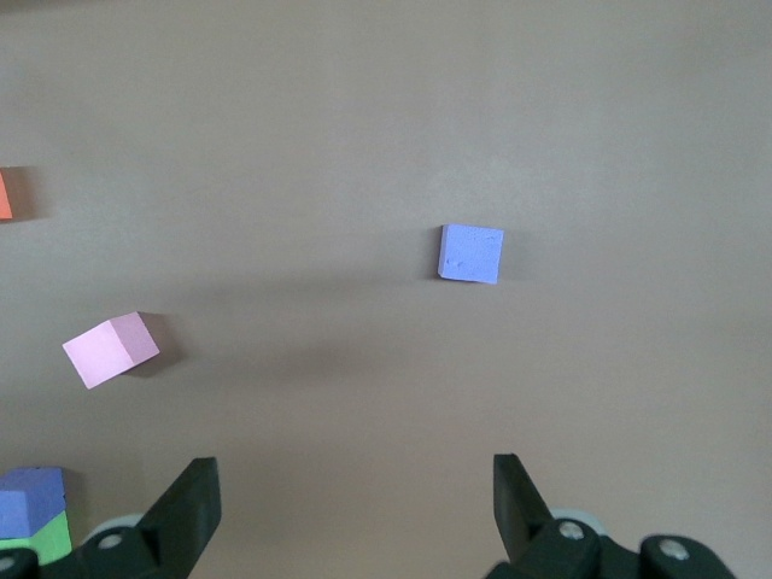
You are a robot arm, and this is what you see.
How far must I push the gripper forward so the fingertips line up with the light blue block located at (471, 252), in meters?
0.347 m
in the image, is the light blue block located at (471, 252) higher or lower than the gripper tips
Higher
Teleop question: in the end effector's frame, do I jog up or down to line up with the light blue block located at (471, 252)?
Up
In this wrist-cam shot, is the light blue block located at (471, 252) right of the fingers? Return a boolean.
True
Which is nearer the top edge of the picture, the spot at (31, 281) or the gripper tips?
The spot at (31, 281)
